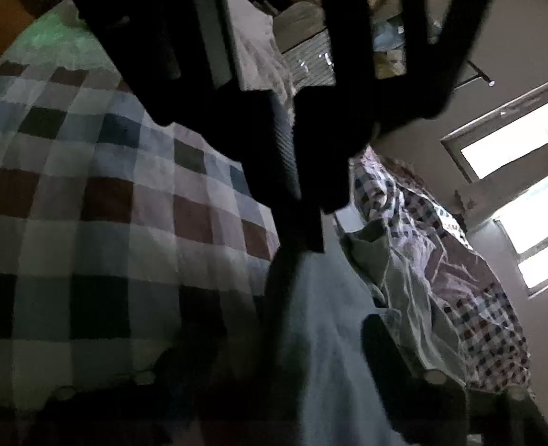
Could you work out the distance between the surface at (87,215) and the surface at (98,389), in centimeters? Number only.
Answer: 6.9
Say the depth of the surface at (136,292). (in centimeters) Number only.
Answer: 10.2
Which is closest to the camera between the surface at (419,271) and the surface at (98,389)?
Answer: surface at (98,389)
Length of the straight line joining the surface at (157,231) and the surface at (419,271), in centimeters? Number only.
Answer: 70.1
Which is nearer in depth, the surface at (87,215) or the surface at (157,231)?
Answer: surface at (87,215)
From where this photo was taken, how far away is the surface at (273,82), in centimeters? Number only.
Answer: 31.0
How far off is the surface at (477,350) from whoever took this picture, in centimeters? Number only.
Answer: 63.0
